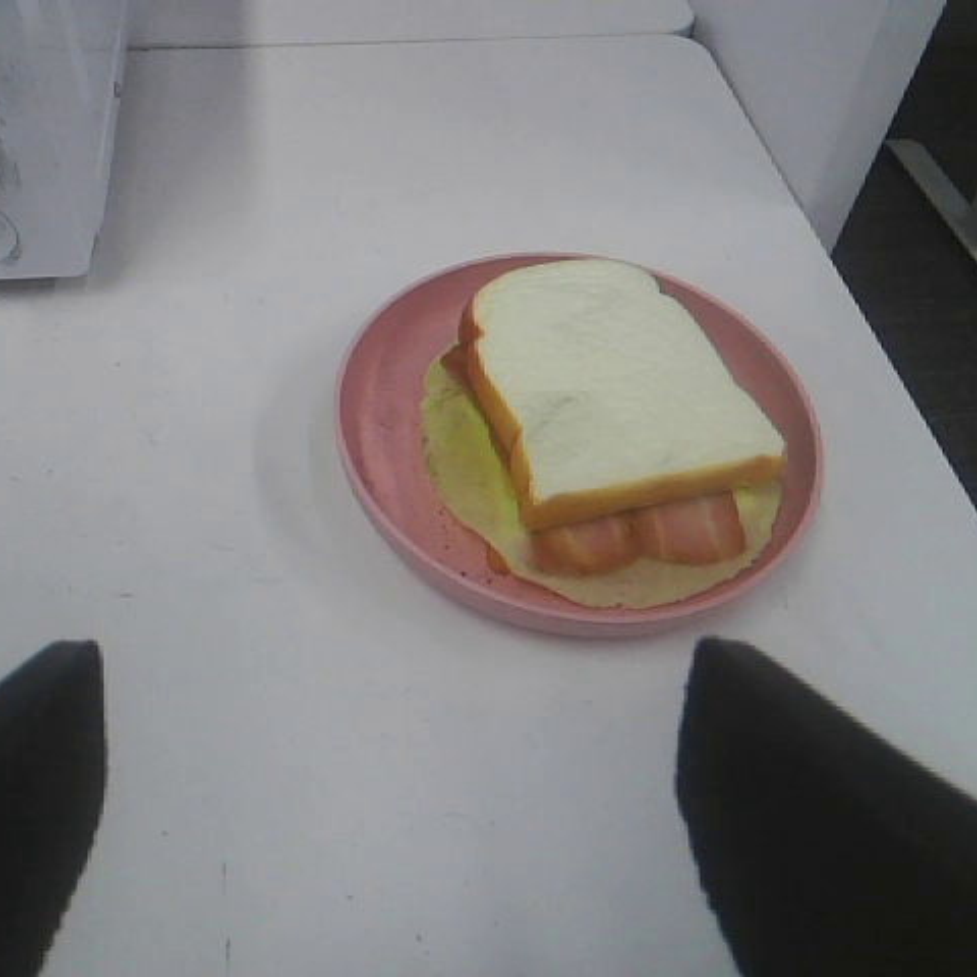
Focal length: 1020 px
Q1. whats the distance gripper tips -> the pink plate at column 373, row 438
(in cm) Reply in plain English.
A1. The distance separating the pink plate at column 373, row 438 from the fingertips is 33.5 cm.

